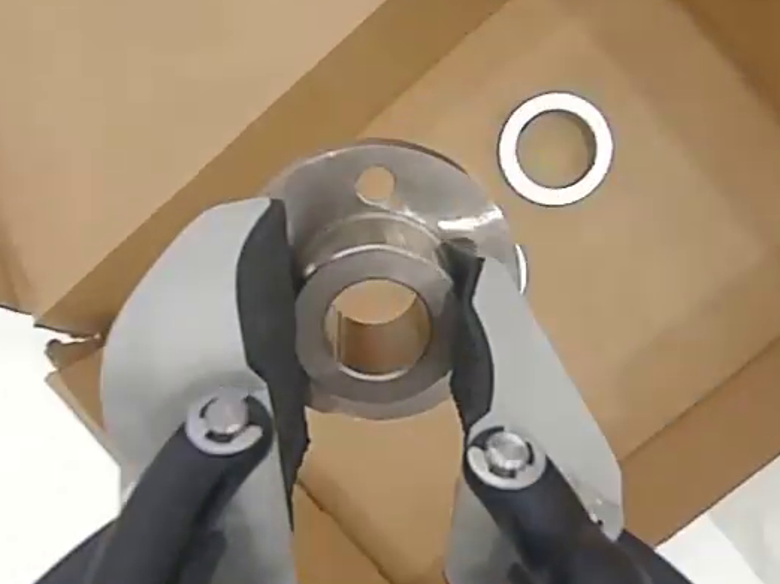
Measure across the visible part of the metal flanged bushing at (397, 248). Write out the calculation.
Real span ≈ 5.1 cm
Endpoints: (379, 143), (425, 408)
Apparent span = sqrt((425 - 379)^2 + (408 - 143)^2) = 269 px
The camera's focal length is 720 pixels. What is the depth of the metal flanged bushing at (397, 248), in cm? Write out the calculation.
Distance = focal length * real span / apparent span = 720 * 5.1 / 269 = 13.7 cm
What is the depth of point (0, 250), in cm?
31.4
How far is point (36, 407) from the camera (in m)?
0.379
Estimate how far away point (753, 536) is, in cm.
33.5
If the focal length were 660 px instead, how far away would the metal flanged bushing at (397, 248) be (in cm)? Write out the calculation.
Distance = focal length * real span / apparent span = 660 * 5.1 / 269 = 12.5 cm
